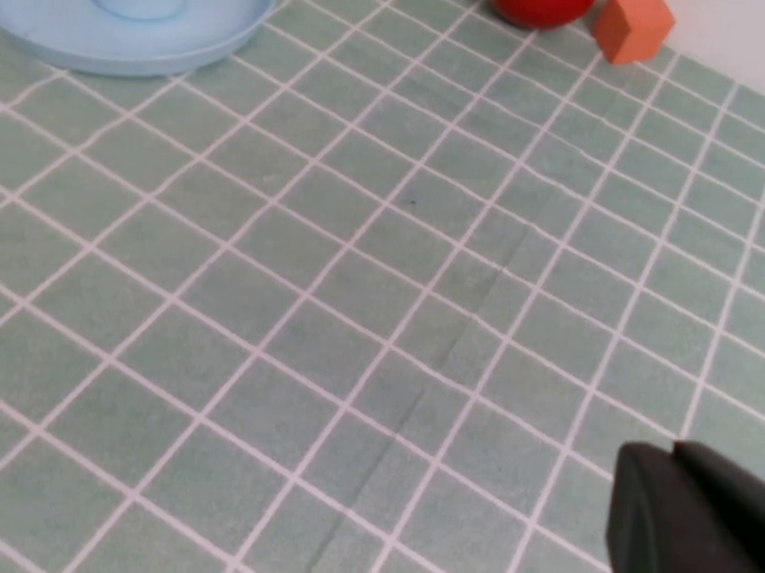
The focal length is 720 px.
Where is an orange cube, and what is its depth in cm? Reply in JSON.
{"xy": [635, 25], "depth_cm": 48.1}
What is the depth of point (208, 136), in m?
0.386
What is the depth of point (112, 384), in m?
0.297
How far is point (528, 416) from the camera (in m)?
0.329
